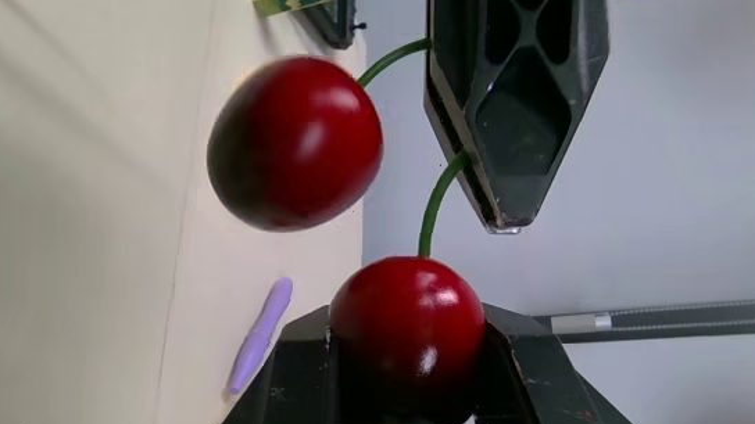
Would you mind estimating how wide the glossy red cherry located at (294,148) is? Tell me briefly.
0.031 m wide.
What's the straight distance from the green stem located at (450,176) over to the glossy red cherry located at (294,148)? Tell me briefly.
Close to 0.029 m.
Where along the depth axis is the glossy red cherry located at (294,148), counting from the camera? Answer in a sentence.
I'd estimate 0.088 m.
